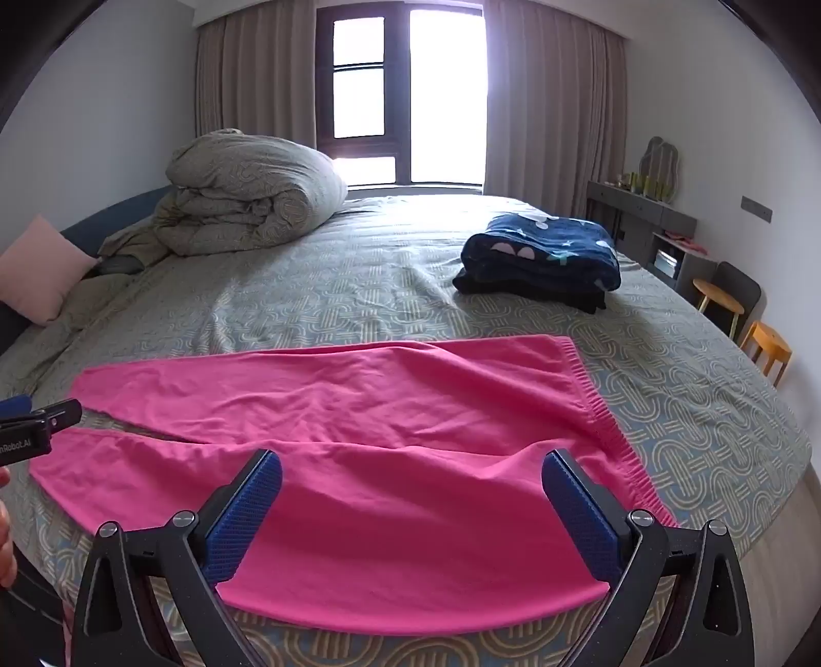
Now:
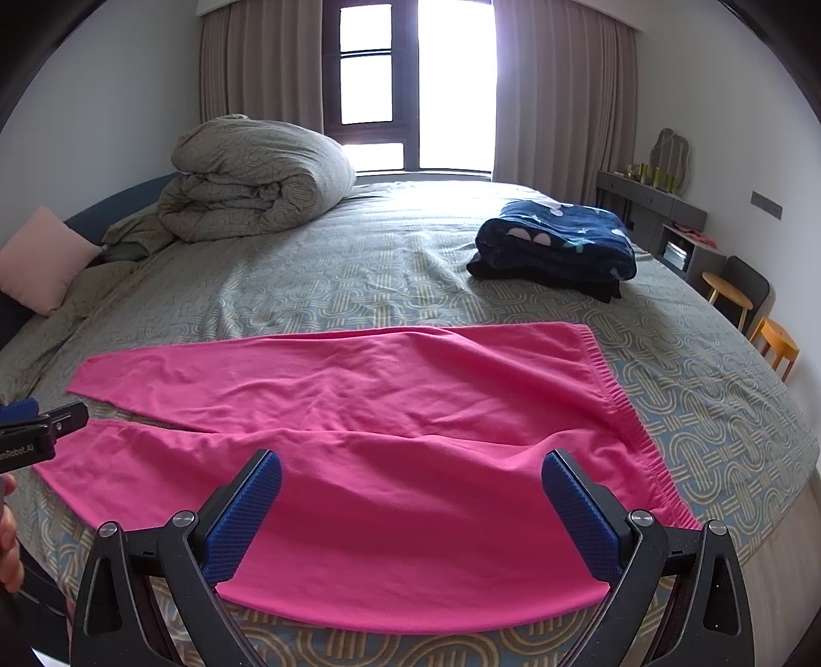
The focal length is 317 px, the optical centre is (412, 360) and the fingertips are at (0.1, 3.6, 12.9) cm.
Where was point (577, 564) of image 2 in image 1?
[570, 566]
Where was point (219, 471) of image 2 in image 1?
[213, 480]
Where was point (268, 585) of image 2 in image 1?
[259, 588]
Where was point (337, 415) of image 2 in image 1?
[324, 427]
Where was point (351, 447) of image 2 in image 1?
[336, 457]
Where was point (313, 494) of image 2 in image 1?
[300, 502]
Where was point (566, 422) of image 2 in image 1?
[546, 432]
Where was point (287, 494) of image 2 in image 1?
[279, 500]
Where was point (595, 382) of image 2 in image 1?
[576, 392]
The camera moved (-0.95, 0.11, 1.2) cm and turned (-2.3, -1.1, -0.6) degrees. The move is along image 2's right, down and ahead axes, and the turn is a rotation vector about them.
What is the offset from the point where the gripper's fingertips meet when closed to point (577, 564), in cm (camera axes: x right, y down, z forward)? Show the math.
Same point in image 1: (570, 566)
Lens distortion: too large to triangulate
Estimated depth ≈ 15.8 cm
Right of the camera ≈ 11.0 cm
Down from the camera ≈ 13.7 cm
From the fingertips = (right, down, depth) - fingertips = (11.0, 13.7, 15.8) - (0.1, 3.6, 12.9) = (10.9, 10.1, 2.9) cm
Between the fingers? no
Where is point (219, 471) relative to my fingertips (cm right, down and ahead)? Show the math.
Same point in image 1: (213, 480)
Lens distortion: too large to triangulate
Estimated depth ≈ 21.2 cm
Right of the camera ≈ -15.7 cm
Down from the camera ≈ 9.1 cm
From the fingertips = (right, down, depth) - fingertips = (-15.7, 9.1, 21.2) - (0.1, 3.6, 12.9) = (-15.8, 5.5, 8.3) cm
Between the fingers? no
